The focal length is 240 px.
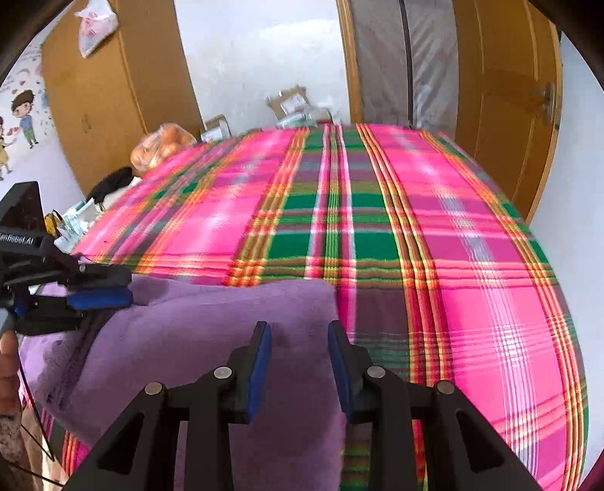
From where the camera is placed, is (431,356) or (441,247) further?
(441,247)

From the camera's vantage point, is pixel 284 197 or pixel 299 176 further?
pixel 299 176

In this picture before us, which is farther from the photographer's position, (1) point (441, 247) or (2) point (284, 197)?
(2) point (284, 197)

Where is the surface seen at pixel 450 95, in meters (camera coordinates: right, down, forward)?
(1.087, -1.140, 1.206)

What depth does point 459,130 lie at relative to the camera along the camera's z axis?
4.309 ft

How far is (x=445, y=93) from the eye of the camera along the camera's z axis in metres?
1.210

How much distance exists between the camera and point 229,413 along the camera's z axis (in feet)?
0.192

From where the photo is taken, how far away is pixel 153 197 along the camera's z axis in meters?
0.379

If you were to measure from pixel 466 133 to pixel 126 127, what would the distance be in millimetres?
2049

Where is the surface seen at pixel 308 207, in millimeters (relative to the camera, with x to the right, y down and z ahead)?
(7, -43, 259)

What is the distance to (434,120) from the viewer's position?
4.530 ft

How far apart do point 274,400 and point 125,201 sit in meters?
0.534

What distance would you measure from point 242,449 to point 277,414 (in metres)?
0.028

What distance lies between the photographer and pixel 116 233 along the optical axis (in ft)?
1.022

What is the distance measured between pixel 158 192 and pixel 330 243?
37.9cm

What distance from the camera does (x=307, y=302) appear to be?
13.9 cm

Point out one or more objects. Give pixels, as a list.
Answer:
- plastic bag (96, 25)

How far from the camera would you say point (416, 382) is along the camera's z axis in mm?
110
